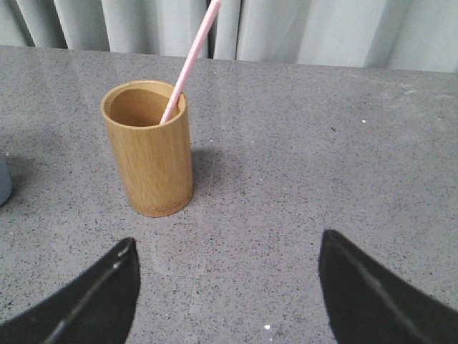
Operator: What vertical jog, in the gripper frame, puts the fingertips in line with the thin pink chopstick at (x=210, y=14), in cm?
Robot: Move 8.4 cm up.
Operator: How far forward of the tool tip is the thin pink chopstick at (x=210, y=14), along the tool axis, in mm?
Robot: Looks like 235 mm.
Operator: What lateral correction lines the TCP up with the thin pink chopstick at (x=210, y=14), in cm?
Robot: 1.9 cm to the left or so.
